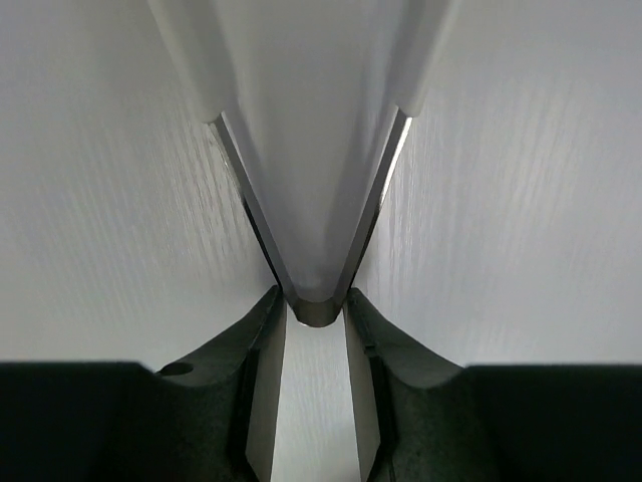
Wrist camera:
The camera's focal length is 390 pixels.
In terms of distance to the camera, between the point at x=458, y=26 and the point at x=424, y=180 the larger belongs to the point at x=424, y=180.
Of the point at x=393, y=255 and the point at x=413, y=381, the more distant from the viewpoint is the point at x=393, y=255.
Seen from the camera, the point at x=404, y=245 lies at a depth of 14.2 cm.
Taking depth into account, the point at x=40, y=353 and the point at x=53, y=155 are 8.9 cm apart.
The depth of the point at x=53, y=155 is 12.1 cm.
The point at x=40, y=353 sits 16.0 cm from the camera.
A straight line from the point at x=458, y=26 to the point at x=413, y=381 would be 9.8 cm long.
